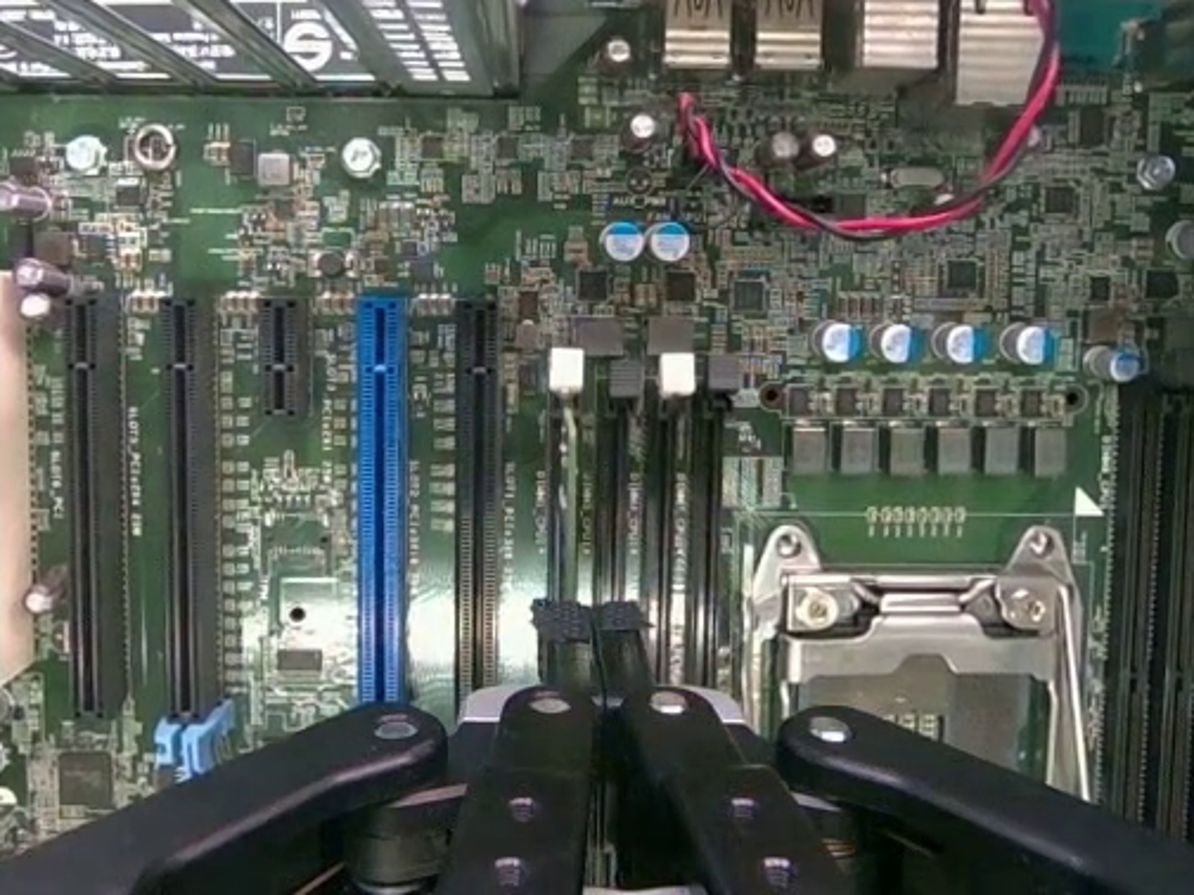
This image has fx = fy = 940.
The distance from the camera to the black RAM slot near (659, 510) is 20.1cm.
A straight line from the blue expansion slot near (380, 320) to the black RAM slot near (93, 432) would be 6.5cm long.
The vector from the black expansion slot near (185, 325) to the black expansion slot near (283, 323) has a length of 2.1cm.
